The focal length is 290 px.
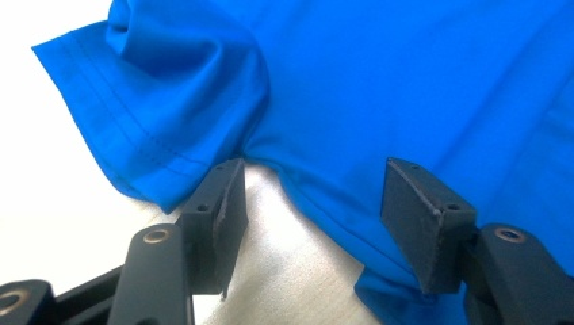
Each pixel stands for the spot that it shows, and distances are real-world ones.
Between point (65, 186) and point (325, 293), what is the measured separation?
0.388 feet

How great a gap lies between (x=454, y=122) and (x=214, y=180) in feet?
0.345

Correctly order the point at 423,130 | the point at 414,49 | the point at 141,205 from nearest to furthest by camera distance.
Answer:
the point at 141,205 → the point at 423,130 → the point at 414,49

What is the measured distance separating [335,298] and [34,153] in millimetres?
145

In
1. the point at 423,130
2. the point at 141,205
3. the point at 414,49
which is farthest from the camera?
the point at 414,49

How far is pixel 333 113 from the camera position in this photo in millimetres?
134

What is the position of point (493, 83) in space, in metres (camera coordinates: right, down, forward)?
(0.098, -0.038, 0.138)

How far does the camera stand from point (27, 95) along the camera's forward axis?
0.143 m

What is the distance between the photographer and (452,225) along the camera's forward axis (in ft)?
0.220

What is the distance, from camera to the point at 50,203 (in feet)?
0.404

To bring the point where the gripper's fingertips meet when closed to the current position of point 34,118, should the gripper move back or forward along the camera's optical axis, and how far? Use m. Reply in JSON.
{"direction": "forward", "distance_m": 0.027}

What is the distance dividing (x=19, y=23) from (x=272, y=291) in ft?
0.663

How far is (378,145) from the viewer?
0.123m

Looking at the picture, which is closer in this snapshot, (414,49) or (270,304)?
(270,304)

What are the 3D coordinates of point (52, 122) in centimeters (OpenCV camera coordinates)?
(-10.7, -1.8, 13.2)

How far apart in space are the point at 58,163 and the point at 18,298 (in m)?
0.098

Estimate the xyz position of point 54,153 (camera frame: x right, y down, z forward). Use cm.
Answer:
(-10.4, -0.4, 13.0)

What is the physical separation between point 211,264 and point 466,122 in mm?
119

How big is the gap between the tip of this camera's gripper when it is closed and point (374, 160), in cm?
2.8

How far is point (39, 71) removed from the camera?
14.8 centimetres

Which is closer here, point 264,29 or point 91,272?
point 91,272

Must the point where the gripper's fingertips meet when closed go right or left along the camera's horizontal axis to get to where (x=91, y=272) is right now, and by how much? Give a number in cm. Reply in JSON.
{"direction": "left", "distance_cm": 8.5}

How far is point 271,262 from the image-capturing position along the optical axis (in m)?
0.115

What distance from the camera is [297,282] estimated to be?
112mm

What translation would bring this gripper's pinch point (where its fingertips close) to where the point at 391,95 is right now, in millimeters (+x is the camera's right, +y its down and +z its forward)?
(40, -39, 25)

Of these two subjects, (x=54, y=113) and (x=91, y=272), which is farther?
(x=54, y=113)

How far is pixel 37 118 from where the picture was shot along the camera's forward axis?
140 mm
